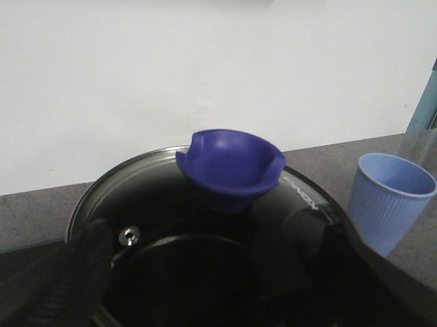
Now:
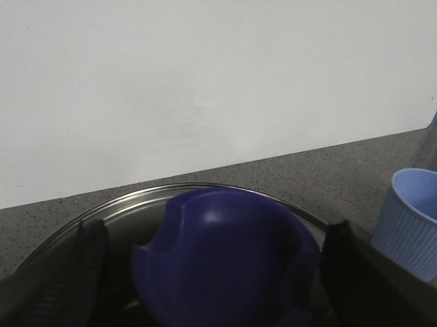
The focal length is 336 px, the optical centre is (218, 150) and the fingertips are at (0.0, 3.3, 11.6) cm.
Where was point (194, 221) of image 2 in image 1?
[210, 146]
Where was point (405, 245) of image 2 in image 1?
[370, 213]
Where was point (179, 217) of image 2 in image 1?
[200, 143]
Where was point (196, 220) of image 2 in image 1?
[211, 146]
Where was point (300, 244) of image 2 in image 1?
[274, 156]
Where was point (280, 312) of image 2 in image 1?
[258, 183]
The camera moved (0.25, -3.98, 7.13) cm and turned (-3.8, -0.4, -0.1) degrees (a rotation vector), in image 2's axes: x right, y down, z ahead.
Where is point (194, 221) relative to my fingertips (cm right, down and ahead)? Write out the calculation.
Match in image 1: (210, 146)
Lens distortion: small
Corrected for the turn = (210, 146) rotated by (3.8, 0.4, 0.1) degrees = (212, 124)
Shift in y = 124 - 221 = -97 px
Pixels from centre = 124 - 150 = -26 px
Depth = (focal length * move down - pixels from centre * move ahead) / shift = (336 * (-3.98) - (-26) * 7.13) / (-97) = (-1337.28 - (-185.38)) / (-97) = -1151.9 / (-97) = 11.9 cm
Right of the camera = (x - centre x) * depth / focal length = (194 - 218) * 11.9 / 336 = -0.9 cm
Down from the camera = (y - centre y) * depth / focal length = (221 - 150) * 11.9 / 336 = 2.5 cm
Offset = (right, down, depth) - fingertips = (-0.9, 2.5, 11.9) - (0.0, 3.3, 11.6) = (-0.9, -0.8, 0.3) cm
Between the fingers? maybe
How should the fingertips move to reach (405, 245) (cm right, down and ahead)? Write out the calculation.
Match in image 1: (370, 213)
Lens distortion: small
Corrected for the turn = (370, 213) rotated by (3.8, 0.4, 0.1) degrees = (371, 191)
Shift in y = 191 - 245 = -54 px
Pixels from centre = 191 - 150 = 41 px
Depth = (focal length * move down - pixels from centre * move ahead) / shift = (336 * (-3.98) - 41 * 7.13) / (-54) = (-1337.28 - 292.33) / (-54) = -1629.61 / (-54) = 30.2 cm
Right of the camera ~ 16.6 cm
Down from the camera ~ 8.5 cm
Offset = (right, down, depth) - fingertips = (16.6, 8.5, 30.2) - (0.0, 3.3, 11.6) = (16.6, 5.2, 18.6) cm
Between the fingers? no
